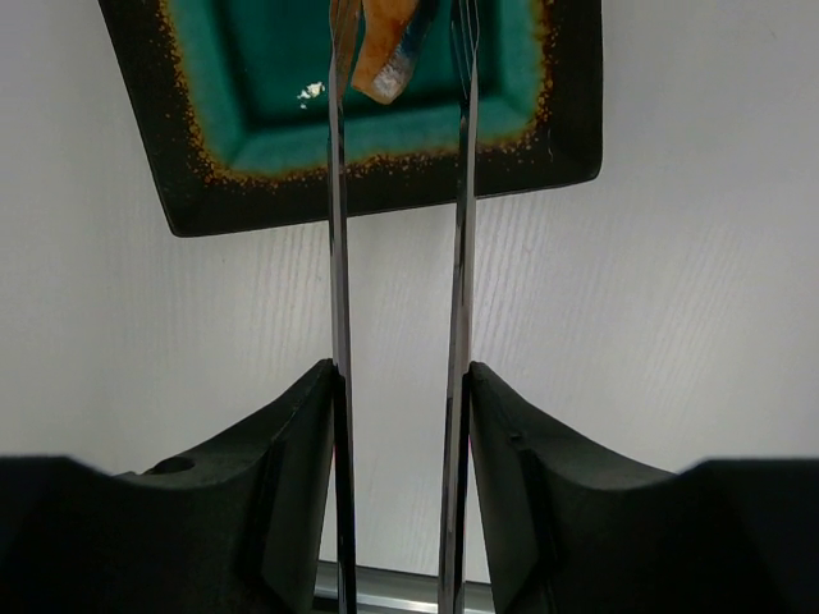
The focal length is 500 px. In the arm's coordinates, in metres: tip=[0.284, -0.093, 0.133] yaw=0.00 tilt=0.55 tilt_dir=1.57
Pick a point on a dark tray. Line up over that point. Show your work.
Dark tray: at (225, 76)
Where the gripper would land: (407, 275)
Gap right in the picture ≈ -0.084 m
Gap up in the picture ≈ 0.096 m
Picture right, in the arm's axes = (cos(yaw), sin(yaw)) = (cos(0.00), sin(0.00)) = (1.000, 0.000)
Picture up, in the arm's axes = (-sin(yaw), cos(yaw)) = (0.000, 1.000)
Move = gap right × picture right + gap up × picture up = -0.084 × (1.000, 0.000) + 0.096 × (0.000, 1.000) = (-0.084, 0.096) m
Goal = tip + move = (0.284, -0.093) + (-0.084, 0.096) = (0.200, 0.003) m
Distance to move = √((-0.084)² + 0.096²) = 0.128 m
Already lined up (within 0.02 m)? 0.128 ≥ 0.02, so no
